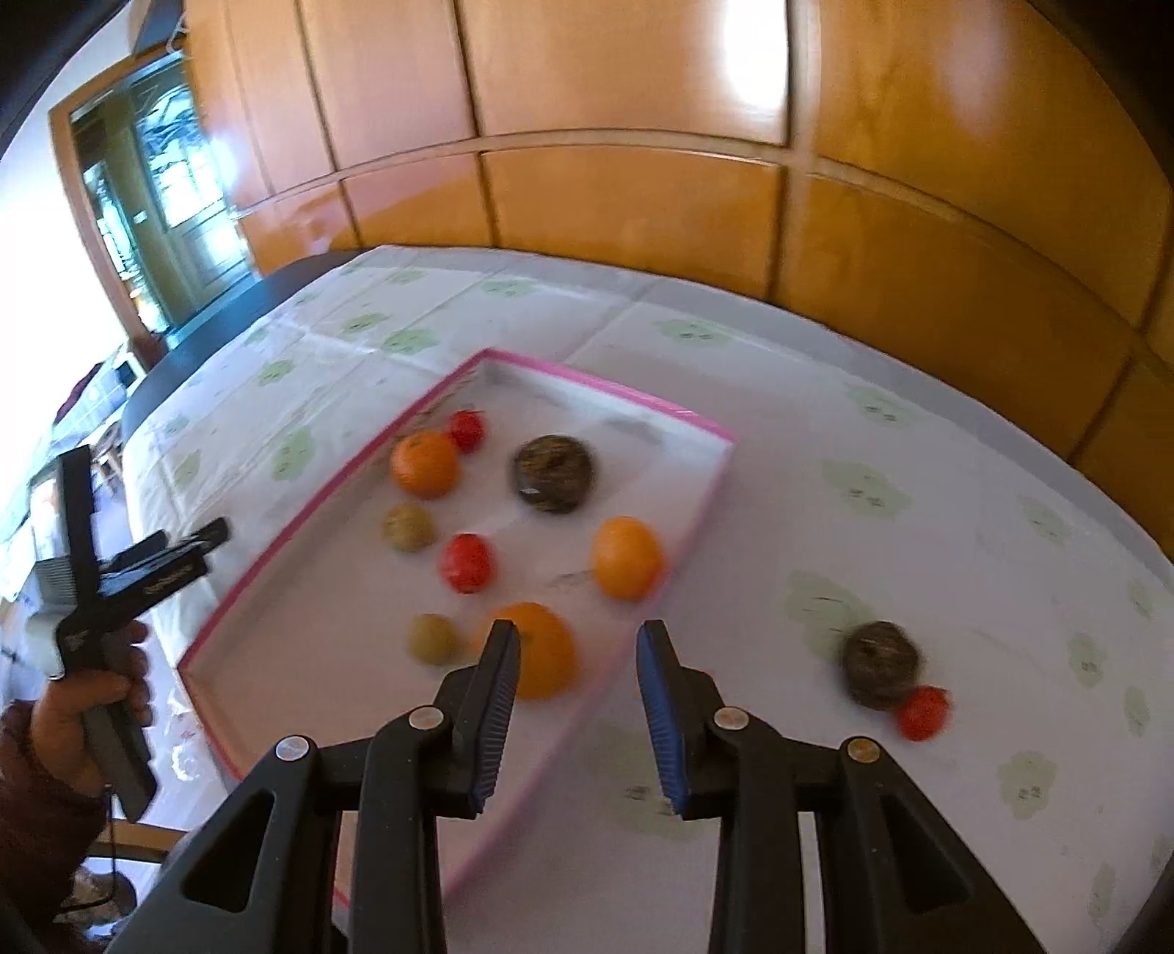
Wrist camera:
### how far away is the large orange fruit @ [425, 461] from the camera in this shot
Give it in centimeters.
23.7 centimeters, roughly.

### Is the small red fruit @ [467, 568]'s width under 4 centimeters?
yes

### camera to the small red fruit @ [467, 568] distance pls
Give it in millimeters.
It's roughly 208 millimeters from the lens.

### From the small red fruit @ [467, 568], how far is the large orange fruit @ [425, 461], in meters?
Approximately 0.069 meters.

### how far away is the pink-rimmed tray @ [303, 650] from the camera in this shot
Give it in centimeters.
20.5 centimeters.

